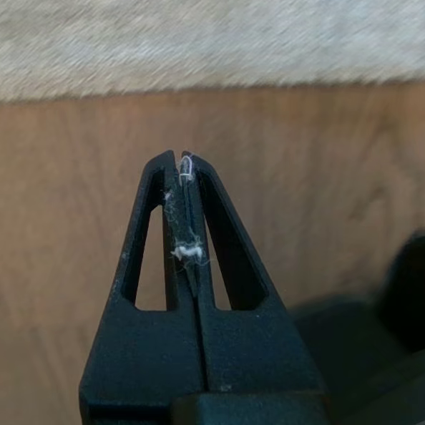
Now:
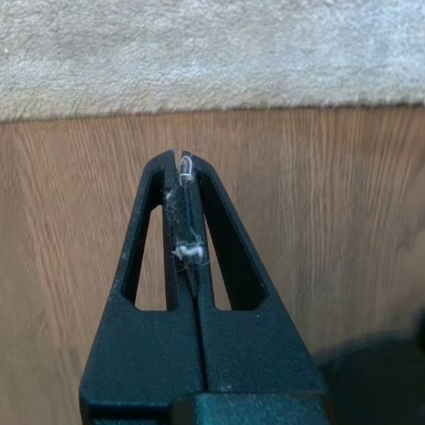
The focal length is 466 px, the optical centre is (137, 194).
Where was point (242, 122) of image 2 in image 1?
[197, 103]
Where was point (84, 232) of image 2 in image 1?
[37, 217]
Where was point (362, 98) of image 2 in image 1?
[318, 78]
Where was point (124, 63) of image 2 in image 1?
[69, 44]
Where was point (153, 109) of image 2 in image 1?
[102, 92]
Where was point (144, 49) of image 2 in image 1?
[90, 29]
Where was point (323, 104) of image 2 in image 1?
[279, 84]
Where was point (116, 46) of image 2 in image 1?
[60, 26]
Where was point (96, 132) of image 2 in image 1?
[43, 116]
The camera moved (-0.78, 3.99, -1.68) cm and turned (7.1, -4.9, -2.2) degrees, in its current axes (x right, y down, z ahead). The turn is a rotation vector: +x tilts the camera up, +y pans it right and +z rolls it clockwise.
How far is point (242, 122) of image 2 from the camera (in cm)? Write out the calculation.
Match in image 1: (197, 103)
Lens distortion: small
With the camera's turn undone = (197, 103) rotated by (-7.1, 4.9, 2.2) degrees = (239, 164)
Parallax in y = 164 - 122 = 42 px
Pixels from centre = 164 - 194 = -30 px
Depth = (focal length × move down - pixels from centre × move ahead) / parallax = (466 × 3.99 - (-30) × (-1.68)) / 42 = (1859.34 - 50.4) / 42 = 1808.94 / 42 = 43.1 cm
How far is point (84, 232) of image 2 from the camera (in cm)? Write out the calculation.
Match in image 1: (37, 217)
Lens distortion: small
With the camera's turn undone = (37, 217) rotated by (-7.1, 4.9, 2.2) degrees = (75, 272)
Parallax in y = 272 - 232 = 40 px
Pixels from centre = 272 - 194 = 78 px
Depth = (focal length × move down - pixels from centre × move ahead) / parallax = (466 × 3.99 - 78 × (-1.68)) / 40 = (1859.34 - (-131.04)) / 40 = 1990.38 / 40 = 49.8 cm
